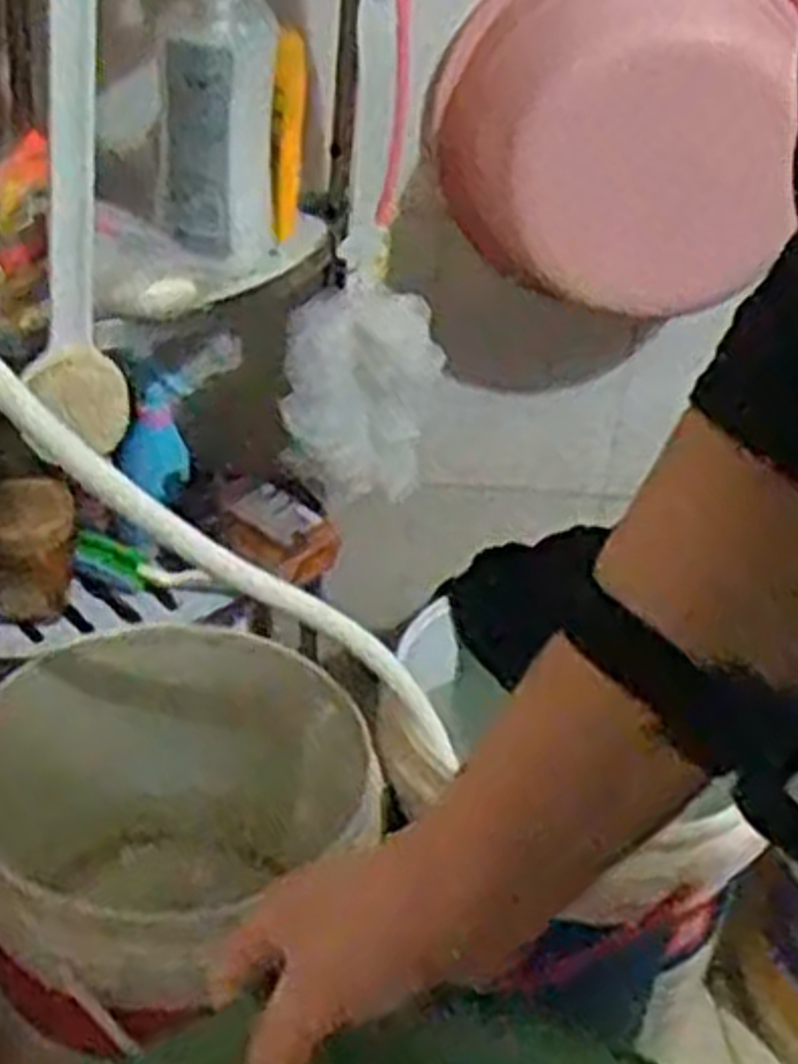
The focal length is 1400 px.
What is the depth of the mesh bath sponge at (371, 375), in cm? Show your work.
Opposite edges: (353, 275), (353, 503)
True span ≈ 20.6 cm
Apparent span = 503 − 275 = 228 px
Distance from the camera = focal length × true span / apparent span = 1400 × 20.6 / 228 = 126.5 cm
